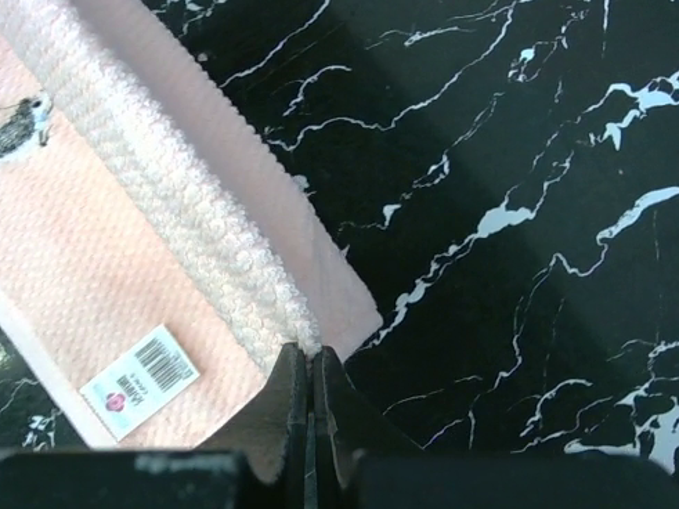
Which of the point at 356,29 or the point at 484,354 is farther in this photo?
the point at 356,29

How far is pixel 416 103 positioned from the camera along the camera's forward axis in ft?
0.895

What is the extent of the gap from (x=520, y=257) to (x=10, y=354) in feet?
0.823

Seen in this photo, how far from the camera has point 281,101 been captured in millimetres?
273

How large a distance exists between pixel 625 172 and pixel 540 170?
4.1 centimetres

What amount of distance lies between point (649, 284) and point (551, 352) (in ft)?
0.186

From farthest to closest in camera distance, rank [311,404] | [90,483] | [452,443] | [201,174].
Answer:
[452,443] > [201,174] > [311,404] > [90,483]

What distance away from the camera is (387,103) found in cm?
27.3

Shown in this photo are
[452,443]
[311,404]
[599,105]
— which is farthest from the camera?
[599,105]

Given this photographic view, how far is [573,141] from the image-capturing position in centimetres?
27.0

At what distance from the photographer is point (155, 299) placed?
0.823 feet

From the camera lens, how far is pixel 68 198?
0.264 meters

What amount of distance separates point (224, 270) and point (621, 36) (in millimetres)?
241

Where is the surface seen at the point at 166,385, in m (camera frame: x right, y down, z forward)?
(-0.080, 0.060, 0.244)

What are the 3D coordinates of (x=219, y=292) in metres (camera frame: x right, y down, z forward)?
(-0.035, 0.011, 0.156)

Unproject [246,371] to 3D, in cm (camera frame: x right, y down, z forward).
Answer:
(-4.3, 5.4, 24.7)

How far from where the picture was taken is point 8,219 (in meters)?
0.264

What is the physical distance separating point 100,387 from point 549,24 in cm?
28.2

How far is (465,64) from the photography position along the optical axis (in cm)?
27.6

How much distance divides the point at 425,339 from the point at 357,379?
3.7 centimetres

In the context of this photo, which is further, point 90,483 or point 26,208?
point 26,208

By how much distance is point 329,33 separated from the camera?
279 mm
